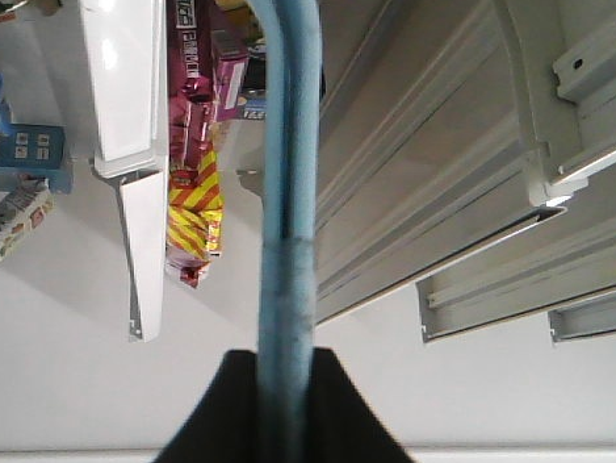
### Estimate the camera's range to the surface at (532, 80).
47 centimetres.

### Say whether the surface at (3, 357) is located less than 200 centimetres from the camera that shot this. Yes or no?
Yes.

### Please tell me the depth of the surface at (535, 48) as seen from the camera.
48 centimetres.

